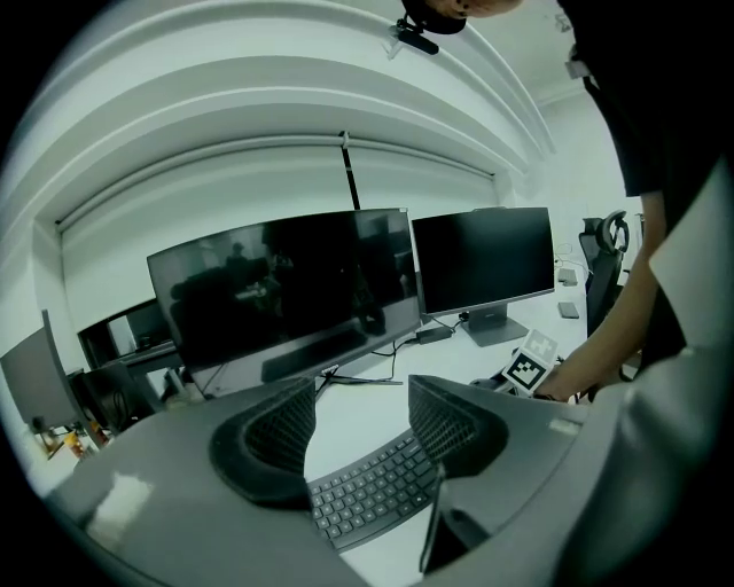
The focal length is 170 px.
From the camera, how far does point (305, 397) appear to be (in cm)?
8.3

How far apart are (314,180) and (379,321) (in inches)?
29.34

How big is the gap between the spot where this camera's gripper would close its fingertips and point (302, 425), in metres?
0.057

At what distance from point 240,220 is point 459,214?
0.850 m

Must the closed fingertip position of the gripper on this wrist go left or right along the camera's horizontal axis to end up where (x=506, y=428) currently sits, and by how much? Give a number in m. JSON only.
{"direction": "right", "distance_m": 0.033}

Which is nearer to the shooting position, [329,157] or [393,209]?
[393,209]

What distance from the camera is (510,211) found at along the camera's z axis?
0.454m

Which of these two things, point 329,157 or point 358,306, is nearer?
point 358,306

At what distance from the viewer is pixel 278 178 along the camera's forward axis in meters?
0.665

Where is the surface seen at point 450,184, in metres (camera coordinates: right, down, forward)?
(0.660, -0.863, 1.168)

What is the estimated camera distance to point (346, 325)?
1.360ft

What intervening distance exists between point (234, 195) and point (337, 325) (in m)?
0.740

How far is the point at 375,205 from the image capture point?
2.960 ft

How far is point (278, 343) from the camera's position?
34.0cm

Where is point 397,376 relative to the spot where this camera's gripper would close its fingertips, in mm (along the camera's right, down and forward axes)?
(82, 198, 371)

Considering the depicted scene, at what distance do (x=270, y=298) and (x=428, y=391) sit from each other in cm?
33.7

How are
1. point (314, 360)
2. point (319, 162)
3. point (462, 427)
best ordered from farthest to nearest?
point (319, 162)
point (314, 360)
point (462, 427)

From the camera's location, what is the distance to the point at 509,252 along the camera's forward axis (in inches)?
19.00

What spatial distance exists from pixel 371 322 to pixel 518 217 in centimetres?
61.2

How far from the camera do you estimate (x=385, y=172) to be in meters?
0.909

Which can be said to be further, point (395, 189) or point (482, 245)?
point (395, 189)

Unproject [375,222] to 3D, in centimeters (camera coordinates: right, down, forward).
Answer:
(2.2, -17.5, 41.8)

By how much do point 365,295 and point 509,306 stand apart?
2.465ft

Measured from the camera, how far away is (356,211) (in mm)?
390

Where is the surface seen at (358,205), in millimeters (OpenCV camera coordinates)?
(-46, -457, 856)

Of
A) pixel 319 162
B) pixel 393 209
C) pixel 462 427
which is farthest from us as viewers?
pixel 319 162

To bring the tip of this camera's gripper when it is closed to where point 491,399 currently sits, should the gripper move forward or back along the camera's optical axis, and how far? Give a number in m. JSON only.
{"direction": "back", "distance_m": 0.058}
